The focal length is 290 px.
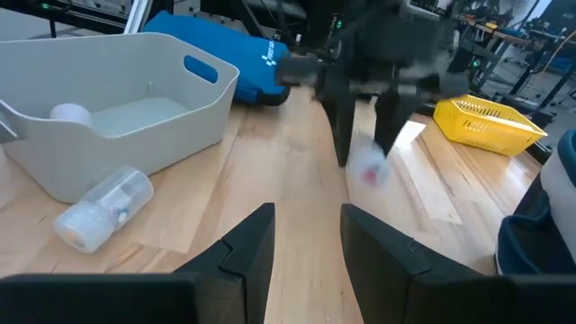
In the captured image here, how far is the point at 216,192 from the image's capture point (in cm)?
27.2

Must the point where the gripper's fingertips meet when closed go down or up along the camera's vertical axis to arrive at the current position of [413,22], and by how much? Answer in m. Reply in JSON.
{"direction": "up", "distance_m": 0.121}

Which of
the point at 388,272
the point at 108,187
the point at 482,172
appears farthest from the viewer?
the point at 482,172

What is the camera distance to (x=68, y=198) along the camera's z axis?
22.0cm

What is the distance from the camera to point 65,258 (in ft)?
0.629

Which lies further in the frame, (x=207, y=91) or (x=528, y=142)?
(x=528, y=142)

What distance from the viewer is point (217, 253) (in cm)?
6.7

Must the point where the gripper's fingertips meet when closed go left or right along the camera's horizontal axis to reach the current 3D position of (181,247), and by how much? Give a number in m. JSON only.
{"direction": "left", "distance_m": 0.089}

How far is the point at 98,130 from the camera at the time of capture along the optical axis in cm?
30.3

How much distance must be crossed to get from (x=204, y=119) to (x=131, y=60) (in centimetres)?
12.9

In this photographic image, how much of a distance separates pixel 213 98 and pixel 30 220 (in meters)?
0.204

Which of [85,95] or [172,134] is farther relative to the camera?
[85,95]

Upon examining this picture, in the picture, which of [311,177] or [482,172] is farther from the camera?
[482,172]

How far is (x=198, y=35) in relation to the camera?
41.6cm

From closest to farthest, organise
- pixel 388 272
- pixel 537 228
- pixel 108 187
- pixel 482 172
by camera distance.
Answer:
pixel 388 272 < pixel 537 228 < pixel 108 187 < pixel 482 172

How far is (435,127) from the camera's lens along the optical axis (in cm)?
53.4

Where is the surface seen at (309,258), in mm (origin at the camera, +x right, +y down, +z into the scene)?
(19, 77, 239)

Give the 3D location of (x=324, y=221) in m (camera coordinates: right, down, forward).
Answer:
(0.036, 0.054, 0.275)

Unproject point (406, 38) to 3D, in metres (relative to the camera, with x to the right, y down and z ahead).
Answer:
(0.089, -0.093, 0.214)

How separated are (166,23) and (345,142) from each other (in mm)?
325

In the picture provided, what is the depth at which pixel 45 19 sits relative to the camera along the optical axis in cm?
52.5

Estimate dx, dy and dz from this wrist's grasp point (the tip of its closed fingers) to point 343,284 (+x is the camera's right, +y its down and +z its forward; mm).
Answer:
(34, 76, 119)

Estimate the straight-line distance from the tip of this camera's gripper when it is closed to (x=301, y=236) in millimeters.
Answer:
153

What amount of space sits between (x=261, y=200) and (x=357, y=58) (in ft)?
0.500

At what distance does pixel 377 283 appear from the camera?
78 millimetres

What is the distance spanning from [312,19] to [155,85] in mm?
623

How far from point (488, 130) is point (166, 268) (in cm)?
51.3
